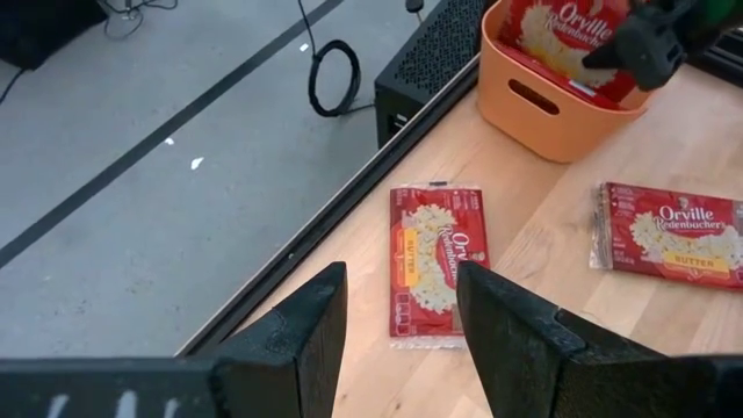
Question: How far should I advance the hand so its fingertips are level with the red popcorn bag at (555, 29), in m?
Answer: 0.322

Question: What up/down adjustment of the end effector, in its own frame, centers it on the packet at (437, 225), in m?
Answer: 0.095 down

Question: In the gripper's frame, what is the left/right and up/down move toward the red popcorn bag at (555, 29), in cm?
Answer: 17.2 to the right, then 10.1 up

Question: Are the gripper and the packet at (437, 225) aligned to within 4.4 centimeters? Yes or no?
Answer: no

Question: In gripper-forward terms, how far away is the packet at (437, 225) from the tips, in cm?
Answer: 27.8

